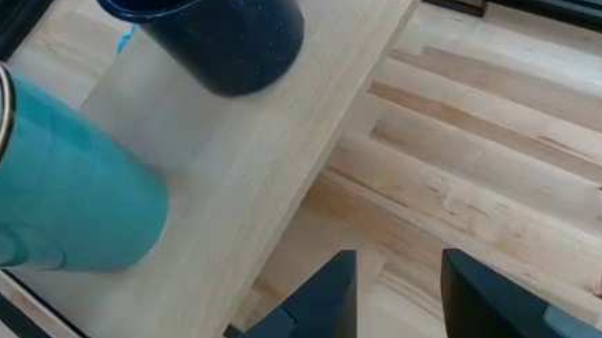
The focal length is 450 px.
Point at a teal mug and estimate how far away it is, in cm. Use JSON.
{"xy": [37, 198], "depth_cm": 20.6}
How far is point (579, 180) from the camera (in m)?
0.38
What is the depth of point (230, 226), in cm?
27.6
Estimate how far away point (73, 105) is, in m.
0.54
